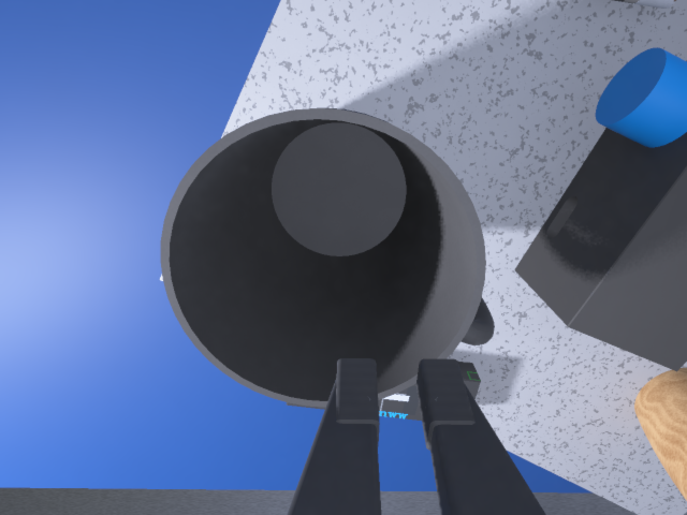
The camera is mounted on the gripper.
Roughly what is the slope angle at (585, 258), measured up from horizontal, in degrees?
About 90 degrees.
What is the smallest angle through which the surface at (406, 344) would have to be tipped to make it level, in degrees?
About 89 degrees.
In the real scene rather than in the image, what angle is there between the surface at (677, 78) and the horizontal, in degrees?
About 21 degrees.
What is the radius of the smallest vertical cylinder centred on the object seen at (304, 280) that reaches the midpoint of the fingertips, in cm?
About 2cm.
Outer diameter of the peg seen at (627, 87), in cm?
About 3cm.
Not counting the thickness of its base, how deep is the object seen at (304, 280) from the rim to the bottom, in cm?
About 12cm.
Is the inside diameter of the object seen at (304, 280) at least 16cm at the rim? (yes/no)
No.
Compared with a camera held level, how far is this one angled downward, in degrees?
About 68 degrees.
